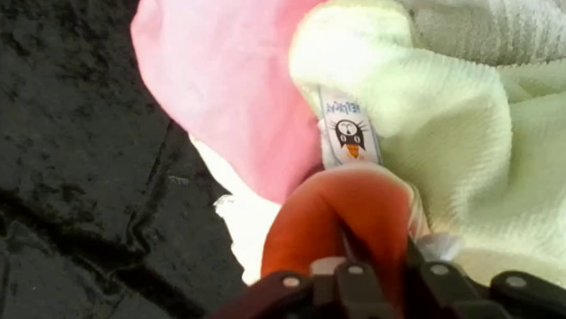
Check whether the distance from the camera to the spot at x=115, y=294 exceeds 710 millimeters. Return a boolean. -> False
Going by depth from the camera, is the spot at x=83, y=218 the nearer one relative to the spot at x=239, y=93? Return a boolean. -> False
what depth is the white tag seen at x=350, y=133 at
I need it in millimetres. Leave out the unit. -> 191
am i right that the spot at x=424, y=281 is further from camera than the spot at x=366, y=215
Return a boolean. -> False
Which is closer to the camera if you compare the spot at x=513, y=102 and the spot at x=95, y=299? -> spot at x=513, y=102
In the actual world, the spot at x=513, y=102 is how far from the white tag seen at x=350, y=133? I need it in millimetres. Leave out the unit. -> 65
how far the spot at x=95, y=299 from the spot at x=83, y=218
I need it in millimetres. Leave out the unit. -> 68
